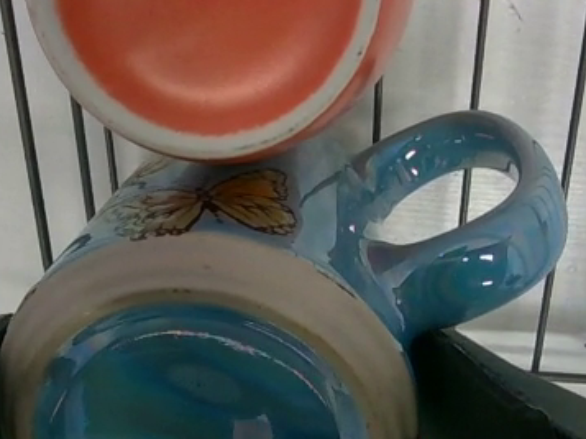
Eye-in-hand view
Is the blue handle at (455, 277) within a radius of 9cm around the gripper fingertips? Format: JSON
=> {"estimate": true}
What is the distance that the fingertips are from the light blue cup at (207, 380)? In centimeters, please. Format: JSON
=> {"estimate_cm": 4.1}
